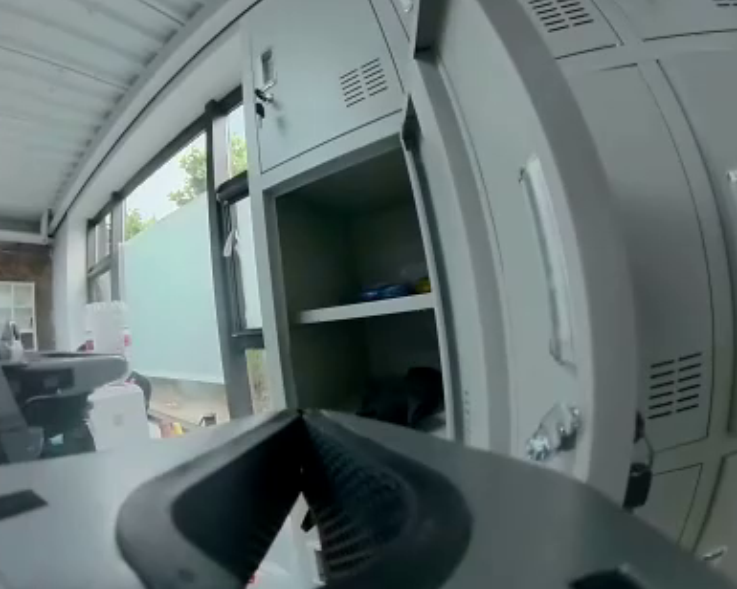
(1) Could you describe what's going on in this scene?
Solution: A dark gripper points toward a grey metal locker whose door is open, showing shelves with a few items on them. More lockers stand to the right, and on the left there are windows with greenery outside. Some blurry equipment and white objects sit in the background at the left.
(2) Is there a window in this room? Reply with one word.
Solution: Yes
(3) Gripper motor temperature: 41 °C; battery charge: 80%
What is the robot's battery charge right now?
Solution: The battery charge is 80%.
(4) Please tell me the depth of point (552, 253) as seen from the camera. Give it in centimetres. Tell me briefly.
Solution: The camera sees point (552, 253) at a depth of 11.9 centimetres.
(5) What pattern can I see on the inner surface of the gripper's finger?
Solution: A bumpy, grid-like texture
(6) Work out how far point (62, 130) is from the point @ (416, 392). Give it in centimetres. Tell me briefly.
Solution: Between point (62, 130) and the point @ (416, 392), the distance is 306.5 centimetres.
